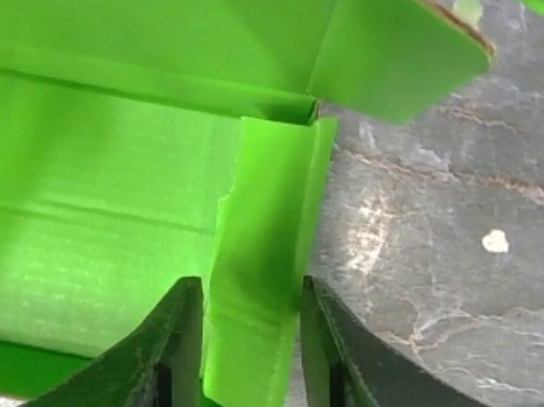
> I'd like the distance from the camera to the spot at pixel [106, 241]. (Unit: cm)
Roughly 17.2 cm.
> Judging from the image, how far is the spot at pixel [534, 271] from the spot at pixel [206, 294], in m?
Roughly 0.091 m.
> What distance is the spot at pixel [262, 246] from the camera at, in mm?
Roughly 151 mm.
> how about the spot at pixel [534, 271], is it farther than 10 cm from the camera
Yes.
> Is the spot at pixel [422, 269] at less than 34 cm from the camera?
Yes.
